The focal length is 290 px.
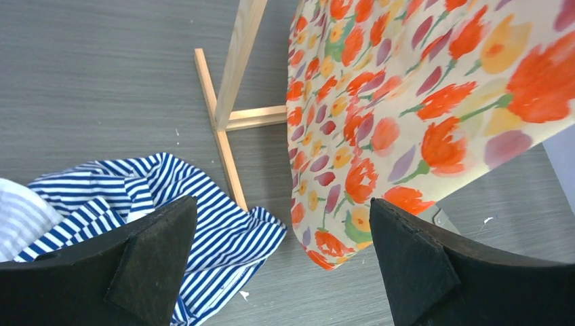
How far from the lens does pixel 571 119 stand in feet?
0.42

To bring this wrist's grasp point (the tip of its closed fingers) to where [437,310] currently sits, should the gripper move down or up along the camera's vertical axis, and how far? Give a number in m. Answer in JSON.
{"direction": "down", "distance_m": 0.023}

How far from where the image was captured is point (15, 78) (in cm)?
37.8

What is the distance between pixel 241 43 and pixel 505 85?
20.2 centimetres

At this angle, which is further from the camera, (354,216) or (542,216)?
(542,216)

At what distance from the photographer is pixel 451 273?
0.07 m

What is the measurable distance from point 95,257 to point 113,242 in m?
0.01

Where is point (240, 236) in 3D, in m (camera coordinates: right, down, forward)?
(-0.062, 0.094, 0.387)

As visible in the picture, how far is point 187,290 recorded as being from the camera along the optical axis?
13.29 inches

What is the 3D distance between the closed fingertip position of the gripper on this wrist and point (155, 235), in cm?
6.6

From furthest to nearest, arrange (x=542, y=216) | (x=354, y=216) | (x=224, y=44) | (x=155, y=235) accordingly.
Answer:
(x=542, y=216)
(x=224, y=44)
(x=354, y=216)
(x=155, y=235)

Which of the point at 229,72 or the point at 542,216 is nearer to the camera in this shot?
the point at 229,72

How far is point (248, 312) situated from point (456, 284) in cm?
36.1

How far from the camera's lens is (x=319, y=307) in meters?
0.41

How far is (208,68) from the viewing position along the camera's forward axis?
470 mm

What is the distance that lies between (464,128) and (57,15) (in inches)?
21.33

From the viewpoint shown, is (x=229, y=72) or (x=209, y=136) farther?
(x=209, y=136)

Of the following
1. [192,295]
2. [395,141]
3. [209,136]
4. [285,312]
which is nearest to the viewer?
[395,141]

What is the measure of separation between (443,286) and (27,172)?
0.45 m

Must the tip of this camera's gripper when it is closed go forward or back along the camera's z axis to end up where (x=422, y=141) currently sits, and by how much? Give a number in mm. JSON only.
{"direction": "forward", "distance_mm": 48}

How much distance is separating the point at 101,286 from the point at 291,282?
0.37m

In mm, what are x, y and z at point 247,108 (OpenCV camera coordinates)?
(-64, -91, 474)

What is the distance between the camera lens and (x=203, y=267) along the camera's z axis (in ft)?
1.17

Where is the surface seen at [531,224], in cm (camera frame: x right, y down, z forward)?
(51.6, 12.5, 61.1)

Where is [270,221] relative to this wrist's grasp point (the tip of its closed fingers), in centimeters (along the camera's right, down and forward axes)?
(-2.1, 6.2, 26.3)

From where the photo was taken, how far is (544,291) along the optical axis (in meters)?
0.05

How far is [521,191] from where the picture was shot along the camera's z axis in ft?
2.08
